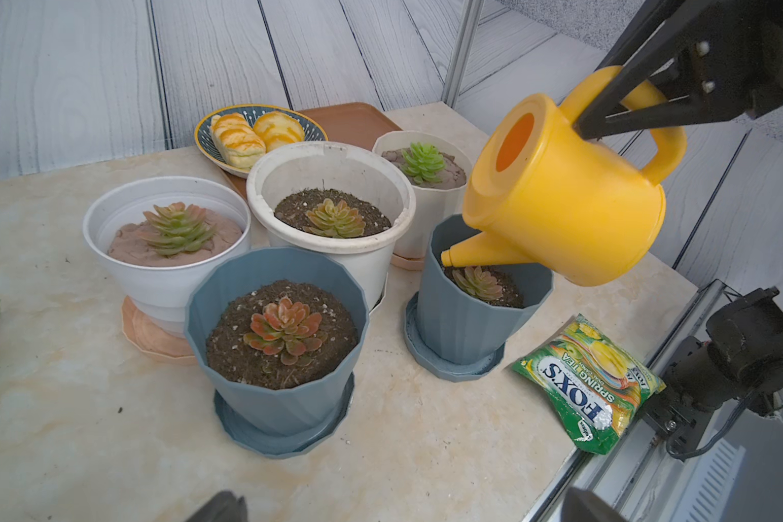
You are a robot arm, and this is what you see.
The separation between the fingertips and the blue pot at [470, 327] measures 25cm.
The remaining forward travel before the fingers are even with the succulent at [477, 283] is 28cm.
To reach the succulent at [477, 283], the hand has to go right.
